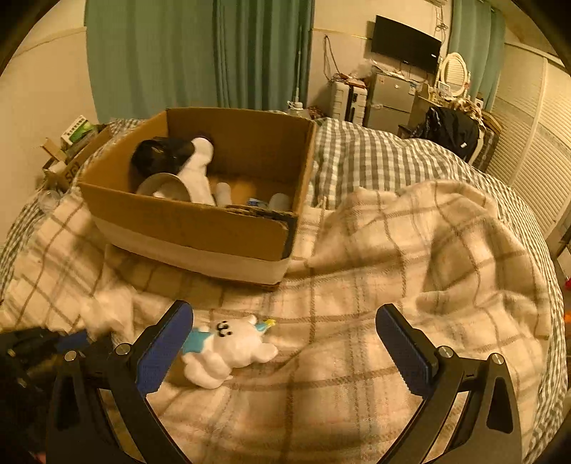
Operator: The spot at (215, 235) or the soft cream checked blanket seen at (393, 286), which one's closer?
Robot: spot at (215, 235)
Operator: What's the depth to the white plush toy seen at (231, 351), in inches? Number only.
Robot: 5.3
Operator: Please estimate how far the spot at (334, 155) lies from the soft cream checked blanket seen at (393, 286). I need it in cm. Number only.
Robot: 24.2
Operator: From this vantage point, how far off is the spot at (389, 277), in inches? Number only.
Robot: 7.6
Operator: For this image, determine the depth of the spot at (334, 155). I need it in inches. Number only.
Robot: 13.5
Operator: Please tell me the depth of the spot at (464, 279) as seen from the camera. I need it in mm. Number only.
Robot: 163
